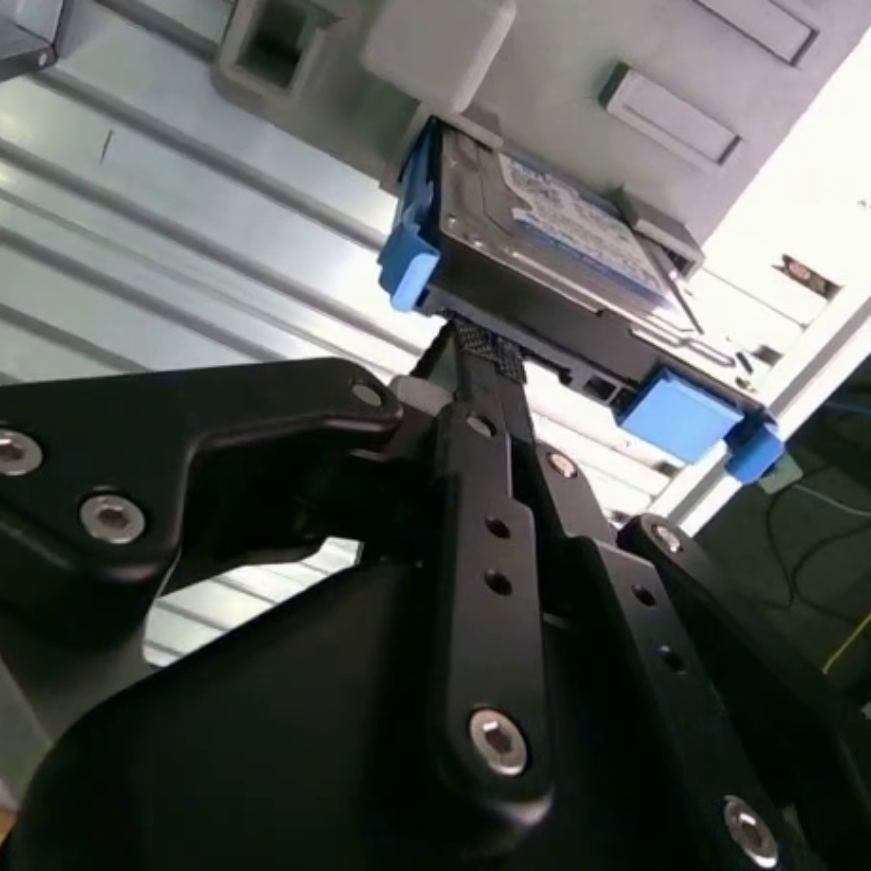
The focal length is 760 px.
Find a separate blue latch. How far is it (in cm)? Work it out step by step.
Position in the image: (676, 415)
Endpoints: (635, 398), (775, 461)
Size in the image = √((775 - 635)² + (461 - 398)²) = 154 px
Physical size ≈ 4.1 cm
Depth = focal length · physical size / size in the image = 760 · 4.1 / 154 = 20.2 cm
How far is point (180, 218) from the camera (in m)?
0.34
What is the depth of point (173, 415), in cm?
8.7
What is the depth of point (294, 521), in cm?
10.7
